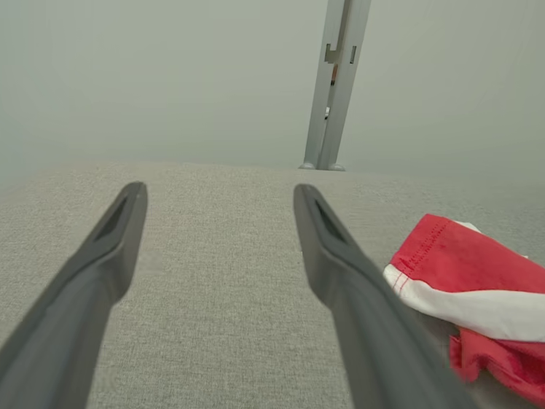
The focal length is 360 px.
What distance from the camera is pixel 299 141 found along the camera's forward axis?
80.4cm

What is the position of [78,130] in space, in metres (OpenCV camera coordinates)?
(-0.431, -0.165, 0.725)

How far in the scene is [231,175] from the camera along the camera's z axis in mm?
462

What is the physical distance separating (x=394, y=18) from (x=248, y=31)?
27.9 cm

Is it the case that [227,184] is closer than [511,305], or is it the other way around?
[511,305]

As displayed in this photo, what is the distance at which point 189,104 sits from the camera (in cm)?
73.0

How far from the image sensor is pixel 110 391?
0.678ft

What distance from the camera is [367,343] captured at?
70 mm

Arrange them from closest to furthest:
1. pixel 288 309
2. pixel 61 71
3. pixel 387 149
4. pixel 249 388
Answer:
1. pixel 249 388
2. pixel 288 309
3. pixel 61 71
4. pixel 387 149

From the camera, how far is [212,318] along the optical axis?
260 millimetres

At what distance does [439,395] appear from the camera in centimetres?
6.0

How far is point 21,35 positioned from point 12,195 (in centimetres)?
44.3

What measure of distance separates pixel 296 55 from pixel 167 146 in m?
0.337

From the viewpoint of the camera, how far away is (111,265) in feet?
0.245

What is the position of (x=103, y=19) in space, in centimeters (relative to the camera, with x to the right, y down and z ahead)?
(-32.4, -36.1, 62.0)

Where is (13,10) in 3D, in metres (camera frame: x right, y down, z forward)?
(-0.501, -0.380, 0.585)

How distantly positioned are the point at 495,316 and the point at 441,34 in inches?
25.53

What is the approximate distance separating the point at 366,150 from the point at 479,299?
0.619 meters

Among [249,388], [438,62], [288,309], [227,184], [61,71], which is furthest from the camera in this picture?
[438,62]

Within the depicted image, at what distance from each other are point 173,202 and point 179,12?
0.450m

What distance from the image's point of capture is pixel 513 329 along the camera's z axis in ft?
0.792

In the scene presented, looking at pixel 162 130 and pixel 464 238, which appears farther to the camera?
pixel 162 130

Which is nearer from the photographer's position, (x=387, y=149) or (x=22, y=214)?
(x=22, y=214)
